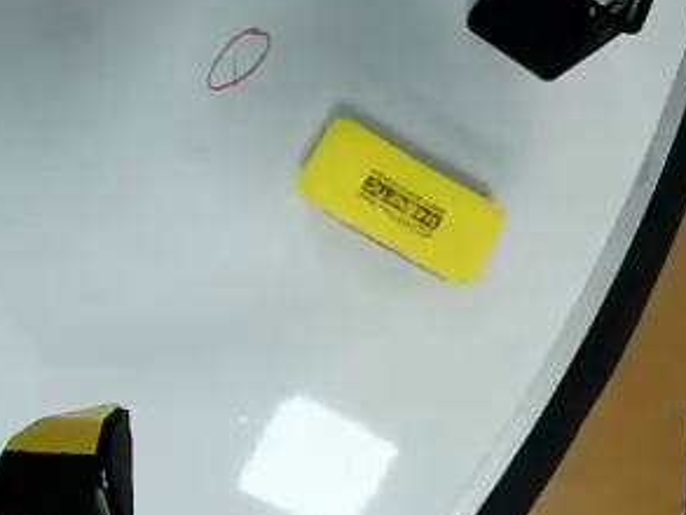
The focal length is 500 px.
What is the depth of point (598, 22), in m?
0.229
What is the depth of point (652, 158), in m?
0.321
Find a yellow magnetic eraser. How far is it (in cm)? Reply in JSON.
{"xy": [364, 181], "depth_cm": 26.2}
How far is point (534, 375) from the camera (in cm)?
29.4
